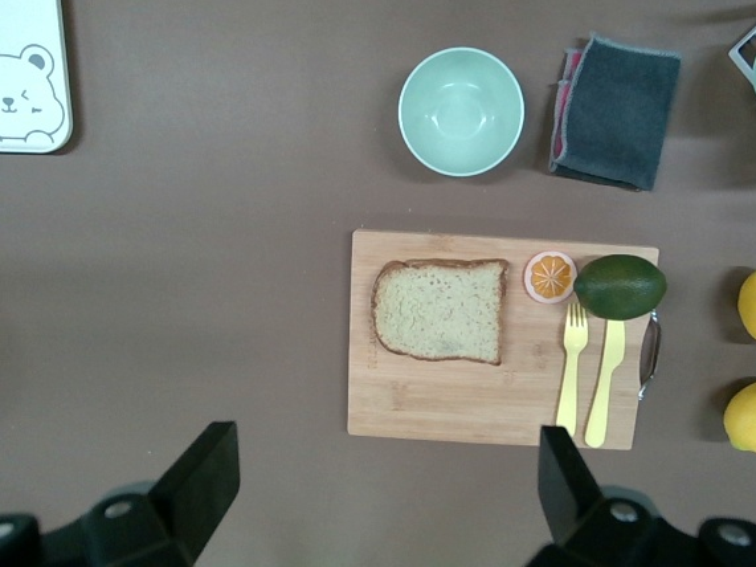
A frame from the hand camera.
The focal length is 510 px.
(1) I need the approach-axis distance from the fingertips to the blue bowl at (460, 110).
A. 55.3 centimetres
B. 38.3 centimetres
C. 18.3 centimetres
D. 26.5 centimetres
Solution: B
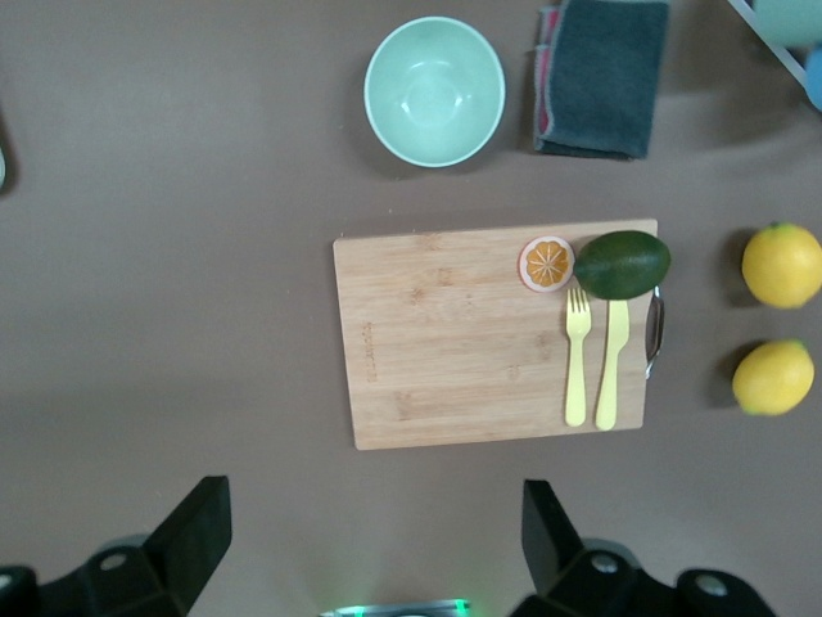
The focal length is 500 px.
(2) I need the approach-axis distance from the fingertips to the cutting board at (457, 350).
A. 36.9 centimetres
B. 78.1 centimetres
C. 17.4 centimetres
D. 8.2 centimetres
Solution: A
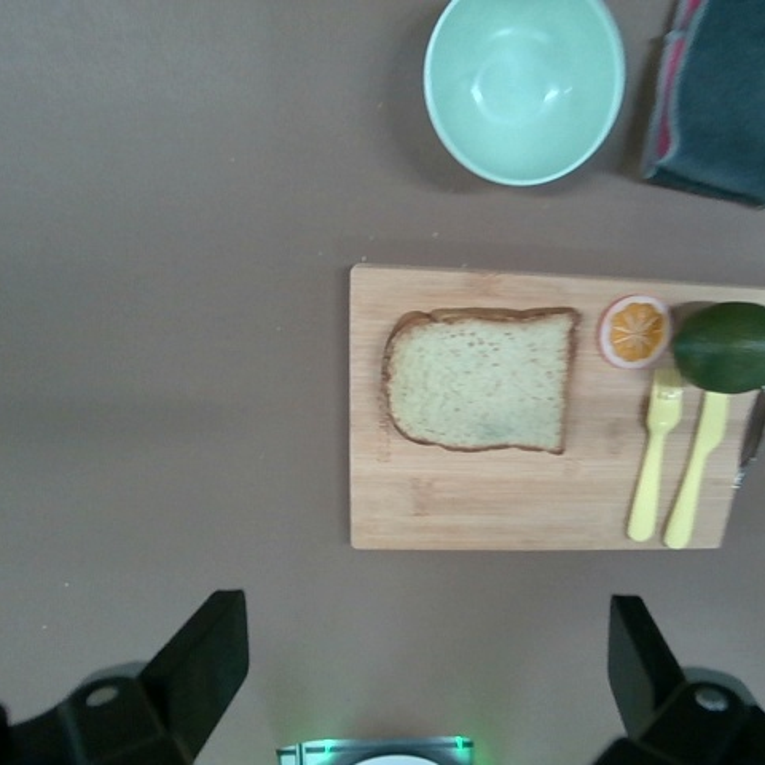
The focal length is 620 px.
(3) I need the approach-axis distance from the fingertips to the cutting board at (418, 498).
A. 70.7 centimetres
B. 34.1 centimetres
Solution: B
